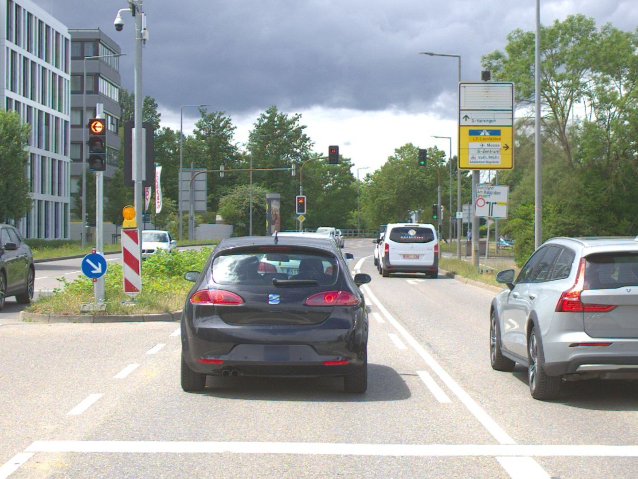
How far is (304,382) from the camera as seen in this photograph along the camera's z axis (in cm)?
1341

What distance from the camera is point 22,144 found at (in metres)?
54.3

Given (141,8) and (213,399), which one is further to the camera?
(141,8)

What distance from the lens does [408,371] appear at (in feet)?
54.2

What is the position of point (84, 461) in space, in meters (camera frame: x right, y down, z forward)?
(-1.55, 1.46, 10.03)

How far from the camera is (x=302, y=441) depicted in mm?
11025

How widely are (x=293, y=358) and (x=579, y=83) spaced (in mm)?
62823

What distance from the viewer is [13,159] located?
177 feet

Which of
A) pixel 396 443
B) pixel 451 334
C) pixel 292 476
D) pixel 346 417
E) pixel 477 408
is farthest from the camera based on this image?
pixel 451 334

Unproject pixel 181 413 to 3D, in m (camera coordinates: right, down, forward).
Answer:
(-1.14, 1.43, 12.58)

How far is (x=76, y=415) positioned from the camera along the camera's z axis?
12.3 meters

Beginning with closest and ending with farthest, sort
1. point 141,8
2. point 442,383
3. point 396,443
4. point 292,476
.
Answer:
point 292,476, point 396,443, point 442,383, point 141,8

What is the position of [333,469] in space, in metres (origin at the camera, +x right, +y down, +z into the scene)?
(0.09, 1.47, 9.74)

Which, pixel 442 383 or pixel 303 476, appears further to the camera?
pixel 442 383

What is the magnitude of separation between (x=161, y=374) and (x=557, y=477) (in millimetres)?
7046

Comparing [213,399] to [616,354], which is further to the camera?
[213,399]

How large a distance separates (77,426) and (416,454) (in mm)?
2781

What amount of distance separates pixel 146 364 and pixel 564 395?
17.9ft

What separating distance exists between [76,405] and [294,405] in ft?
6.17

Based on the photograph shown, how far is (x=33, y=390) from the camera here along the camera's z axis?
1415cm

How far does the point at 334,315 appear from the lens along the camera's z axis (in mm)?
13296

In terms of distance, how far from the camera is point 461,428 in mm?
11909

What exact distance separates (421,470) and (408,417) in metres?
2.71
